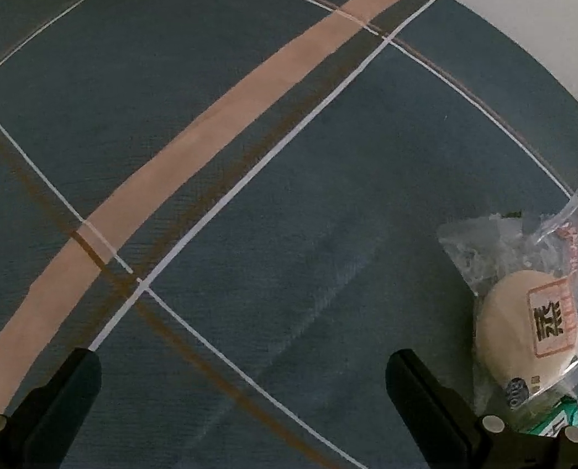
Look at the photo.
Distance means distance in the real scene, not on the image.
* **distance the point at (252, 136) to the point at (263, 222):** 47 millimeters
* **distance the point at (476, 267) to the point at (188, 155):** 142 millimeters
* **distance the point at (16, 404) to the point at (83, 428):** 39 millimeters
